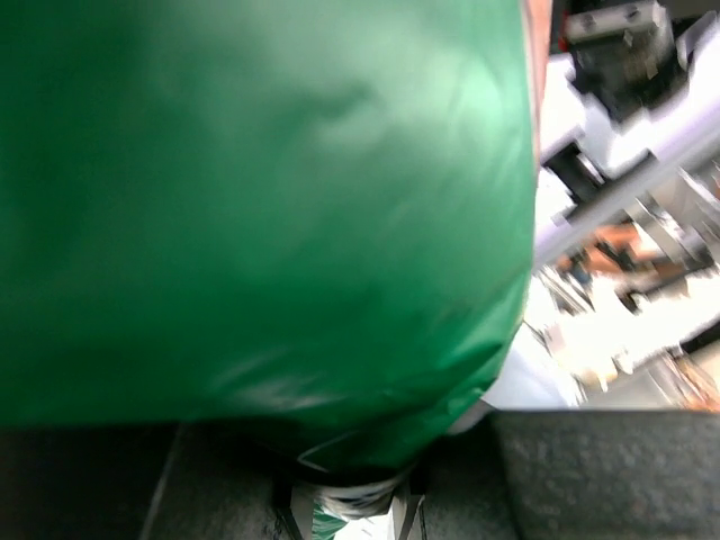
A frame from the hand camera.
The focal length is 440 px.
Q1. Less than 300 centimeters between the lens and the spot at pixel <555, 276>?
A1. yep

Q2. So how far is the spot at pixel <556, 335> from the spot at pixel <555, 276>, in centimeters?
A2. about 43 centimeters

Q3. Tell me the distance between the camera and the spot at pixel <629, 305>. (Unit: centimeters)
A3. about 137 centimeters

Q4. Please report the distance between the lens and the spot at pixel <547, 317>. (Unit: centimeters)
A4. about 107 centimeters

